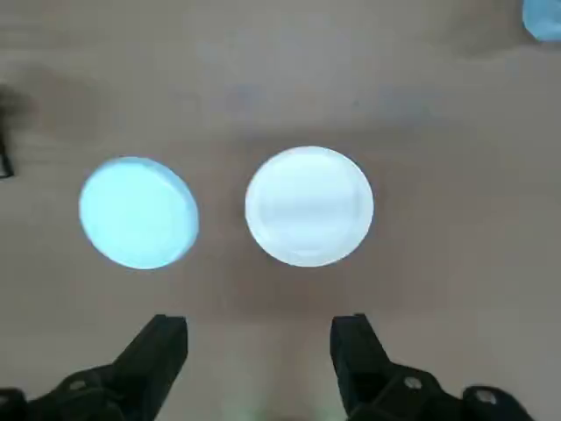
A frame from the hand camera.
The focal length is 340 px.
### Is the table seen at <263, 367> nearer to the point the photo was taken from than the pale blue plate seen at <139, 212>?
no

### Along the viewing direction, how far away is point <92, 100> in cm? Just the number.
47.0

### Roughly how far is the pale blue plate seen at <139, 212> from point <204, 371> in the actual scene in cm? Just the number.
33.1

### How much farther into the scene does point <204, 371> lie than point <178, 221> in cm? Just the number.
12.4

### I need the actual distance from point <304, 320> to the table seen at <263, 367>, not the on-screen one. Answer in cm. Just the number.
13.0

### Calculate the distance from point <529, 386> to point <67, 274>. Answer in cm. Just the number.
84.4

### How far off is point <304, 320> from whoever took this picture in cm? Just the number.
58.1

